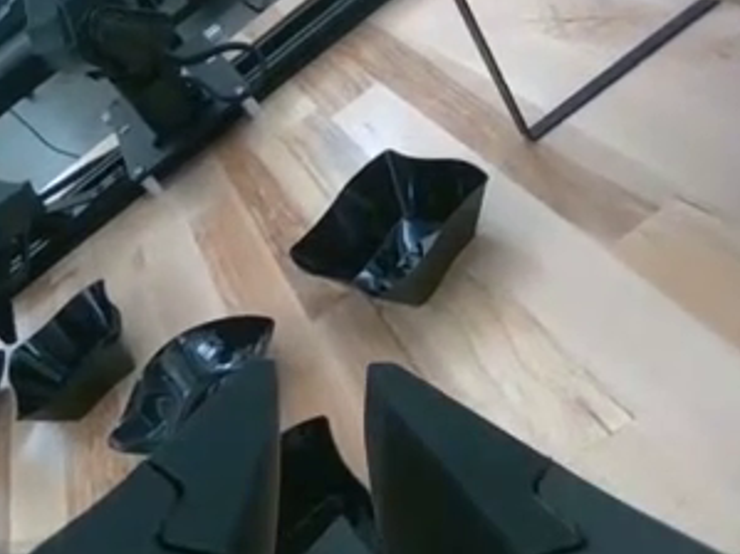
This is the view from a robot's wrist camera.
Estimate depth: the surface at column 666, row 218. I'd estimate 37.5 centimetres.
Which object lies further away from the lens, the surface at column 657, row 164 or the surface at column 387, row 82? the surface at column 387, row 82
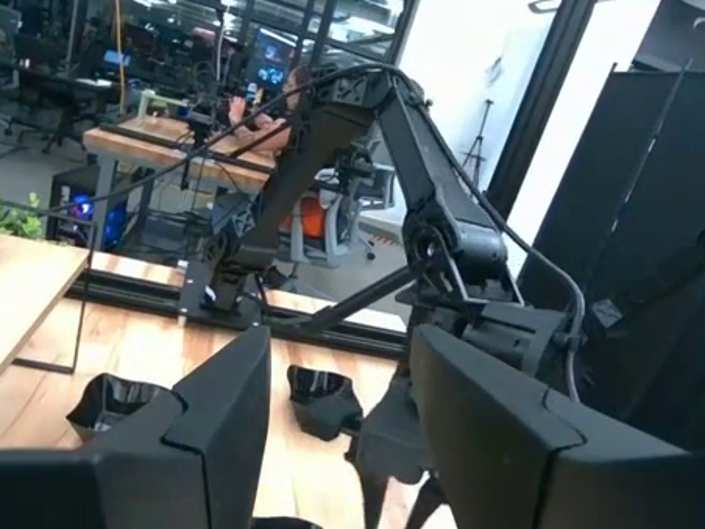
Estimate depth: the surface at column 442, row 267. I'd estimate 38.6 centimetres.
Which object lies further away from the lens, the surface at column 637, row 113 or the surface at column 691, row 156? the surface at column 637, row 113
